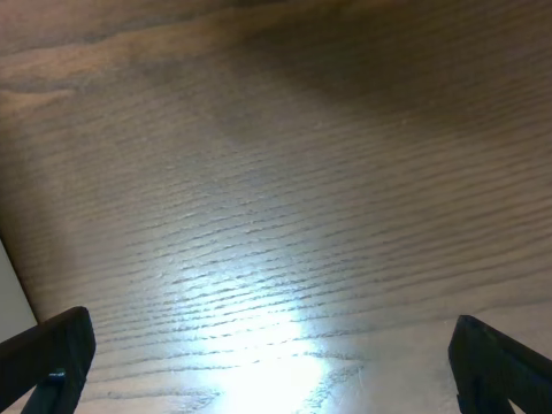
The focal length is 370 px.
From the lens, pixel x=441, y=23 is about 173 millimeters away.
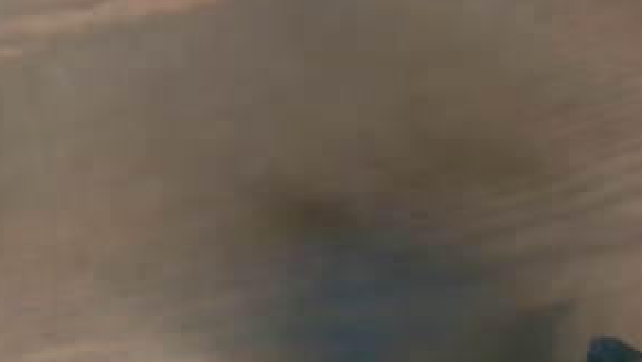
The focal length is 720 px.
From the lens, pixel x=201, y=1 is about 352 millimeters away.
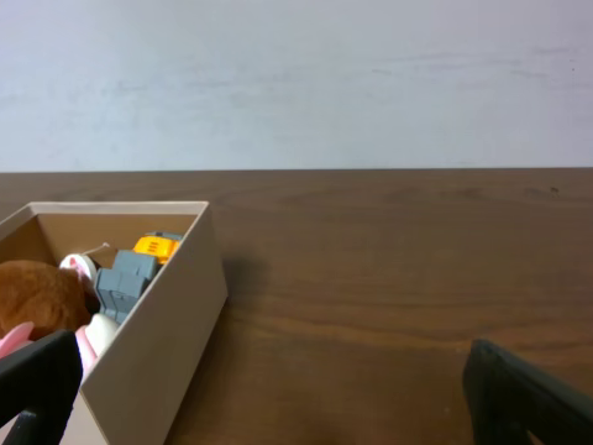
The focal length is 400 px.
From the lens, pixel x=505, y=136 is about 545 millimeters away.
